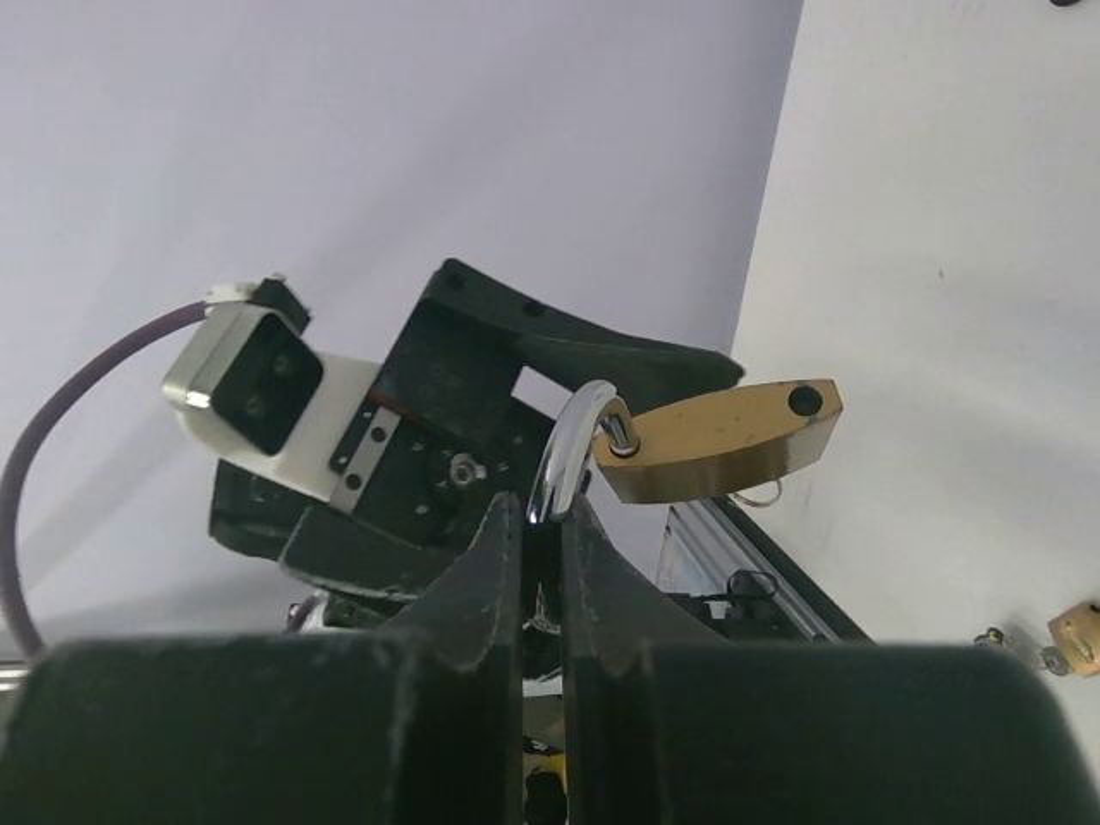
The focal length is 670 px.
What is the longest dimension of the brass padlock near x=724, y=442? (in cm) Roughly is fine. Probably 6 cm.
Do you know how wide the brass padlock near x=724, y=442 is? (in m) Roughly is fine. Close to 0.03 m.
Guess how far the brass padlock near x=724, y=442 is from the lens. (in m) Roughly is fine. I'd estimate 0.17 m.
